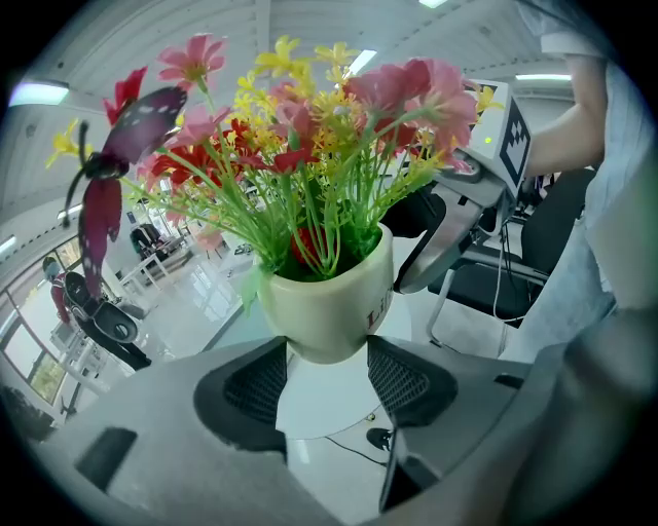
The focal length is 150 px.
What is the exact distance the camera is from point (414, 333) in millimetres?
748

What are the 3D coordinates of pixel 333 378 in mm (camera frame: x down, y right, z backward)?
(196, 7, -224)

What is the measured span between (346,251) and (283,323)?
61 mm

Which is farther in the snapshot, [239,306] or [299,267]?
[239,306]

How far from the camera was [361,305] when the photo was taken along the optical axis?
8.6cm

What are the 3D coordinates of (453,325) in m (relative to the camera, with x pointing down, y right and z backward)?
(0.404, 0.794, -0.796)

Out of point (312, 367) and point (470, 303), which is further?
point (470, 303)

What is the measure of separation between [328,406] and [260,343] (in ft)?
0.697

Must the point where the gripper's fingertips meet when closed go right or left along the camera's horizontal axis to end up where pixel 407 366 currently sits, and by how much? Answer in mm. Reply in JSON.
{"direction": "right", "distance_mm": 25}

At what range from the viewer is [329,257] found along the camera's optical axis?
3.65 inches

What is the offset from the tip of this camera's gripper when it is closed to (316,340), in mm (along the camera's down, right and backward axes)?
(-5, -16, 21)

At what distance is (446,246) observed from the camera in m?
0.096

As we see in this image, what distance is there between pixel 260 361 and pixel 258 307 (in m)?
0.396

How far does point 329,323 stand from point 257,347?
43 mm

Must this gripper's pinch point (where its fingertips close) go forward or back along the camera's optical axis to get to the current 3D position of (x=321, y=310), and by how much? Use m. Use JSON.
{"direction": "back", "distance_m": 0.031}

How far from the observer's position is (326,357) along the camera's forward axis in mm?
95

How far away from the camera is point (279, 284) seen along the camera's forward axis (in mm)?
79

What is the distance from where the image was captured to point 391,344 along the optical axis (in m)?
0.078

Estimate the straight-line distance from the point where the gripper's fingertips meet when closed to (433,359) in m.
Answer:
0.069

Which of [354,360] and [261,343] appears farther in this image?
[354,360]

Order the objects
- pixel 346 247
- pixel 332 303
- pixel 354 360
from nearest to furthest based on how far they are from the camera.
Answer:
1. pixel 332 303
2. pixel 346 247
3. pixel 354 360

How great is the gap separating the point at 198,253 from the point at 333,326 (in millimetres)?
4843

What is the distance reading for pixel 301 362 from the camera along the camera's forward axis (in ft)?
0.846

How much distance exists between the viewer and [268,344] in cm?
8.1

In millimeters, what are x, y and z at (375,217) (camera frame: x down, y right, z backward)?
(-28, 29, -94)

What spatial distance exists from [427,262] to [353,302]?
65 mm

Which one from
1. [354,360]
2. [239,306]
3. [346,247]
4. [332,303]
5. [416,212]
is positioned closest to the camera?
[332,303]
